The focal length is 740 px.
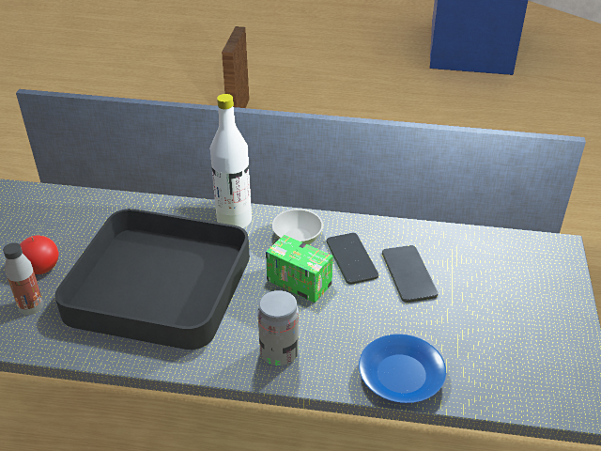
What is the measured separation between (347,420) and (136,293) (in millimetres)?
815

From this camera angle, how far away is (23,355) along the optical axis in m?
1.333

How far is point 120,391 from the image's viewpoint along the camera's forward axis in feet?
6.836

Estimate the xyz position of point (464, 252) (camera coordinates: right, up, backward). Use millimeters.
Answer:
(343, -56, -1542)

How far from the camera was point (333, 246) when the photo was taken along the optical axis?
5.067 feet

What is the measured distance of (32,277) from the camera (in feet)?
4.501

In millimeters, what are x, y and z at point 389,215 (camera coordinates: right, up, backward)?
(227, 25, -1894)

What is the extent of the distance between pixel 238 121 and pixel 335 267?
1.601ft

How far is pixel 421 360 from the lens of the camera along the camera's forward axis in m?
1.311

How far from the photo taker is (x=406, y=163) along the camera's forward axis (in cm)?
178.5

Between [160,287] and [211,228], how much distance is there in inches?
6.53

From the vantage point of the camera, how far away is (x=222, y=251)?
1542mm

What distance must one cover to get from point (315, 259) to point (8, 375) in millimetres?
1176

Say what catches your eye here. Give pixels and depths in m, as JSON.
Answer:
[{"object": "bin", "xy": [155, 278], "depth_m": 1.480}, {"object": "phone", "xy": [409, 273], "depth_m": 1.480}, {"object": "plate", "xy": [402, 368], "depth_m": 1.299}, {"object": "bowl", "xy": [298, 225], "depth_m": 1.597}]

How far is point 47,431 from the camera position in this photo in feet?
6.507

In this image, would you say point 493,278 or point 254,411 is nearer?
point 493,278

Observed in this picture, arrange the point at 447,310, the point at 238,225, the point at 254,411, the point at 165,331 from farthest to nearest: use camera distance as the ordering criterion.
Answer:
1. the point at 254,411
2. the point at 238,225
3. the point at 447,310
4. the point at 165,331

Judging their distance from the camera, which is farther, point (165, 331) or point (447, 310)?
point (447, 310)
